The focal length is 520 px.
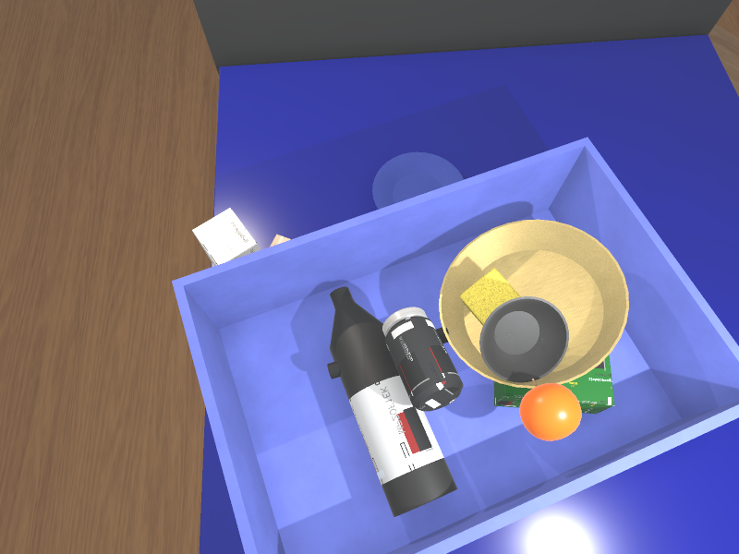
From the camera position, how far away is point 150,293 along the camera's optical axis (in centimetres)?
172.1

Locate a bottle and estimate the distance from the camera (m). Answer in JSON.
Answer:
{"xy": [386, 411], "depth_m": 0.663}

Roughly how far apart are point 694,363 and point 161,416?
139.4 cm

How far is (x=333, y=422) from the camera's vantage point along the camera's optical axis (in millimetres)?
743

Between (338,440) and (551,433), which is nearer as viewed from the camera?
(551,433)

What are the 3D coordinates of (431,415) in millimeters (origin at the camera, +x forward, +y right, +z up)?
(747, 89, -197)

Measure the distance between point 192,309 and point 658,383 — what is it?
2.174ft

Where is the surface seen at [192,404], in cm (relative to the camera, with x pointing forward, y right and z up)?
(157.0, -53.1, -38.4)

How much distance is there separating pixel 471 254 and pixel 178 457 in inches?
45.81

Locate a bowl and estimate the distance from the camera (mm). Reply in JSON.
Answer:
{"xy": [524, 339], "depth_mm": 669}

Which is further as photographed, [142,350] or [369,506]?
[142,350]

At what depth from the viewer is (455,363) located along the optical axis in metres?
0.778

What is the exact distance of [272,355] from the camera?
78.4cm

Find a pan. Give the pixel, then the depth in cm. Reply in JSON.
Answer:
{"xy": [546, 274], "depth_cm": 73.9}

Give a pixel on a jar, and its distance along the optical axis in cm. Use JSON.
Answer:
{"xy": [421, 359], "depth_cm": 62.3}

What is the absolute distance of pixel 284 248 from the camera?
670mm

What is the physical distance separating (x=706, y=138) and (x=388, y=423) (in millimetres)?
793

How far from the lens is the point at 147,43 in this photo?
219.2 centimetres

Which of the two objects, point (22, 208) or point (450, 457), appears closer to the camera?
point (450, 457)

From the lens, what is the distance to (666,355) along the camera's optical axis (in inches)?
28.63

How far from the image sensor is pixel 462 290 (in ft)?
2.501
